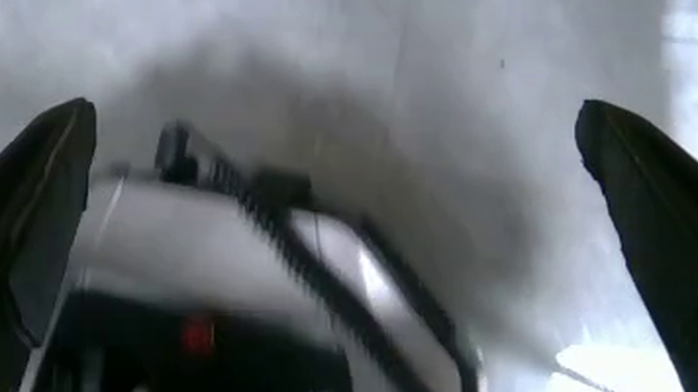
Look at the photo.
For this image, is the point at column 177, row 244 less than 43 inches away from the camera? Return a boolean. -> true
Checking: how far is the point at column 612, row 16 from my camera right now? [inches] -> 25.9 inches.
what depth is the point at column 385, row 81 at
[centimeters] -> Somewhere near 71.3 centimeters.
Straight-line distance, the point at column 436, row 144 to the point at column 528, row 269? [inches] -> Around 6.5 inches, point to point.
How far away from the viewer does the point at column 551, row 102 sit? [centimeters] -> It's roughly 68.4 centimeters from the lens.
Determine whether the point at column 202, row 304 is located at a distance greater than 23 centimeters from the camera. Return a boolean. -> true
